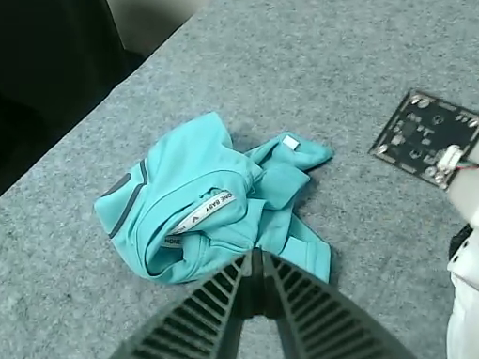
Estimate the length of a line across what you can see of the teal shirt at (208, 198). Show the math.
Real span ≈ 16.1 cm
Edge pixels: (98, 198), (296, 198)
Span in the image = 296 − 98 = 198 px
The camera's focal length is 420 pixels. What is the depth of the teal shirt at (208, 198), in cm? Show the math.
Distance from the camera = focal length × real span / span in the image = 420 × 16.1 / 198 = 34.2 cm
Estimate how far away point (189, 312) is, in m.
0.100
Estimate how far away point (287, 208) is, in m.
0.347
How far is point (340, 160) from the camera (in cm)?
38.2
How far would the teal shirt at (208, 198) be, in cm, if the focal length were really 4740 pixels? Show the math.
Distance from the camera = focal length × real span / span in the image = 4740 × 16.1 / 198 = 385.4 cm
